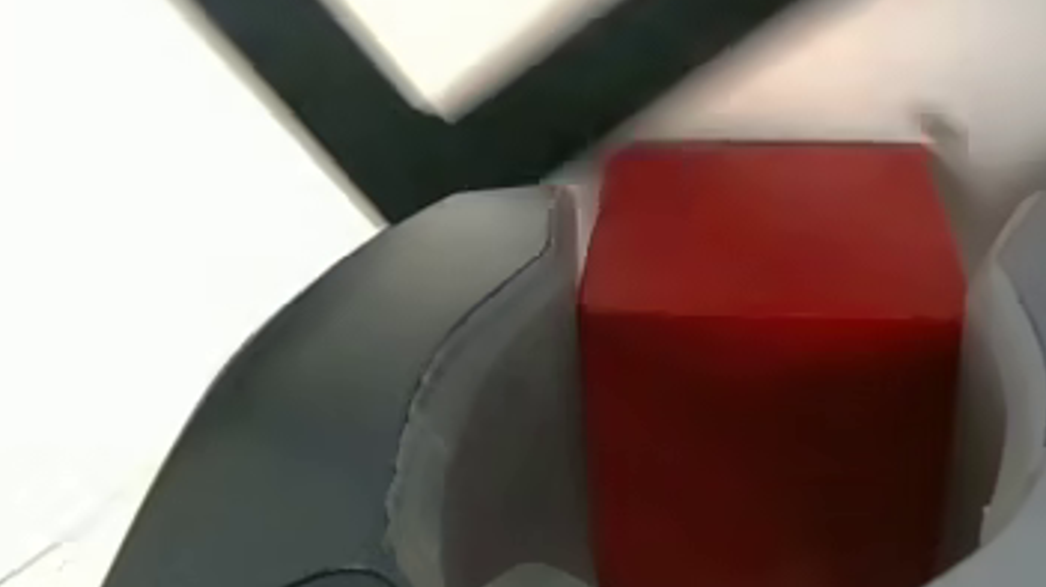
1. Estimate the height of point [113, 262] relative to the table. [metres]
About 0.000 meters
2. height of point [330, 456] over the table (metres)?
About 0.083 meters
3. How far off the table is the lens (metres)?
About 0.145 meters
